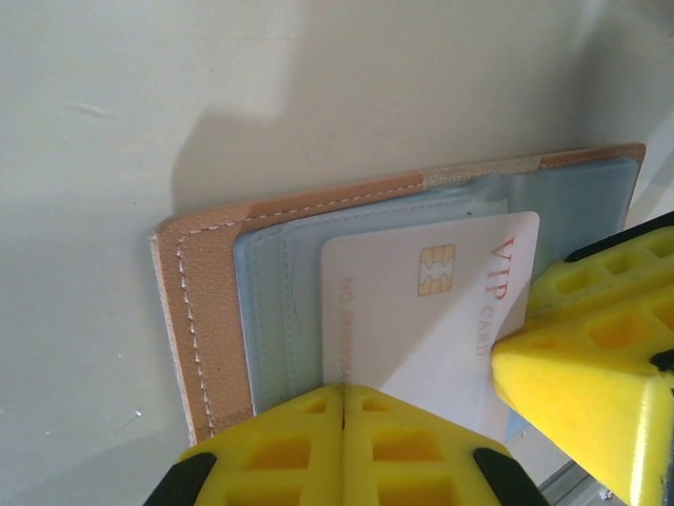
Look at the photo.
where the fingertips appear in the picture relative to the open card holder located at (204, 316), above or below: below
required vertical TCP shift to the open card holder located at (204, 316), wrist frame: up 1.2 in
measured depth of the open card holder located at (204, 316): 2.9 in
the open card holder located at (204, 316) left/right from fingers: left 1.0 in
